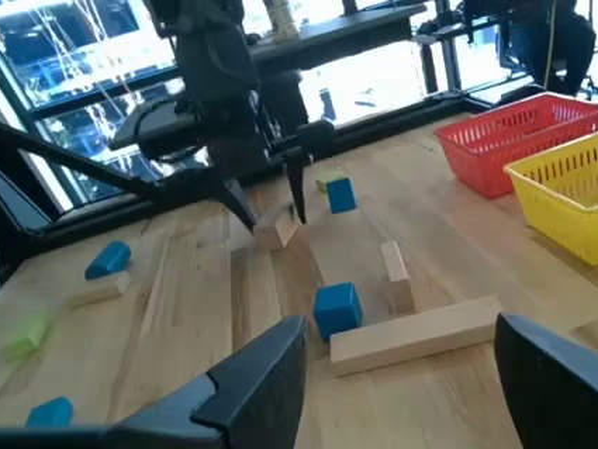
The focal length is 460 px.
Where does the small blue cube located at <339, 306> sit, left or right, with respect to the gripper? The small blue cube located at <339, 306>? left.
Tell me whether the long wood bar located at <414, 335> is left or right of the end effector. Pretty sure it's right.
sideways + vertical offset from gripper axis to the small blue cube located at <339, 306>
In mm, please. It's 27 mm left and 94 mm down in the gripper's frame.
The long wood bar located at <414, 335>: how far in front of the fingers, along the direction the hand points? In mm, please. 173 mm along the approach axis.
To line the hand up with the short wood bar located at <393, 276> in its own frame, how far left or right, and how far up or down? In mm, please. In the gripper frame, pointing the fingers straight at the short wood bar located at <393, 276> calls for a shift of 13 mm right and 81 mm down.
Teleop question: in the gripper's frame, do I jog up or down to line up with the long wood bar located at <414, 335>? For pointing at the long wood bar located at <414, 335>, the required vertical shift in the gripper's own frame is down.
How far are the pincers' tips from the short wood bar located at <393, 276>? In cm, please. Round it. About 24 cm.
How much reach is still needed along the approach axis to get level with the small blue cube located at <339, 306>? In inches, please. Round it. Around 8 in forward.
